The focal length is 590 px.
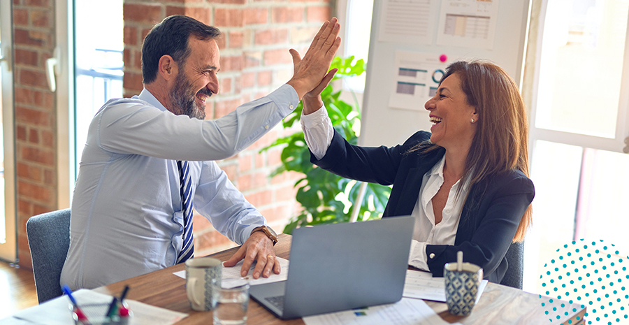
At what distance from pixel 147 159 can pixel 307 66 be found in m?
0.51

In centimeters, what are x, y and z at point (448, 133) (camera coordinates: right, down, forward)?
(41, -9, 181)

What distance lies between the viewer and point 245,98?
111 inches

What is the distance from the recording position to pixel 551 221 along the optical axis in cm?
269

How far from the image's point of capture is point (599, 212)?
8.38 ft

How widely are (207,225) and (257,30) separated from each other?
0.96 metres

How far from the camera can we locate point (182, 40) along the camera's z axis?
172cm

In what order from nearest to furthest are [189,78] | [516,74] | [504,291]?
[504,291], [189,78], [516,74]

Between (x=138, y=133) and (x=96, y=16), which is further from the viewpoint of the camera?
(x=96, y=16)

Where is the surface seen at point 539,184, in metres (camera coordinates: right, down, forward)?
(1.02, 0.10, 2.67)

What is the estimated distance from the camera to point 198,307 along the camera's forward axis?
119 centimetres

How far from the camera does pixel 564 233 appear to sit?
2.66 m

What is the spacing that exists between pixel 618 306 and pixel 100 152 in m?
2.12

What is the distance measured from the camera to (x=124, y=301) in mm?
1168

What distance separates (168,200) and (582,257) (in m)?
1.84

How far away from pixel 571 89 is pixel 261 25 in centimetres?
144

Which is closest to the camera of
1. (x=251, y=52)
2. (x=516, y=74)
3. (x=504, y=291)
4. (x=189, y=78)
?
(x=504, y=291)

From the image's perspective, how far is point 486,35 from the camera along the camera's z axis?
7.63ft

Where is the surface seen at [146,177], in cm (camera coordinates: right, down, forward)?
(-46, 4, 162)

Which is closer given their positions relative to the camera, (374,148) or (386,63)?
(374,148)

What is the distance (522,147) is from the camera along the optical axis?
5.92 ft

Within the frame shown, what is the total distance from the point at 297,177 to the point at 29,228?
191 centimetres

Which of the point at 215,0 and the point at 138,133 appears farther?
the point at 215,0
